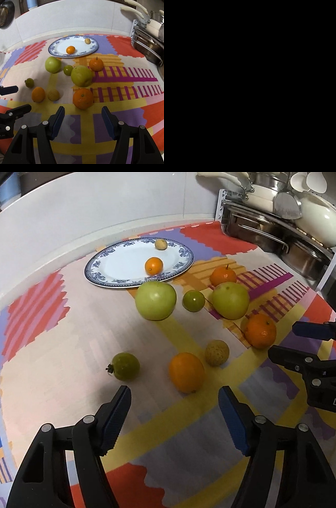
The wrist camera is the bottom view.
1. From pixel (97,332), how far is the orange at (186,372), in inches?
Best guess: 5.1 inches.
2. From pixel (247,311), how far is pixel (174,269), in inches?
Best guess: 5.5 inches.
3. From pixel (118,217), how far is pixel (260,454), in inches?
Best guess: 18.5 inches.
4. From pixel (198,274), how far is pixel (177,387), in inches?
Best guess: 8.3 inches.
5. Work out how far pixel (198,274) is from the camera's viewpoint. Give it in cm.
Looks like 26.6 centimeters.
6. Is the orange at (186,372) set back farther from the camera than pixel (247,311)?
No.
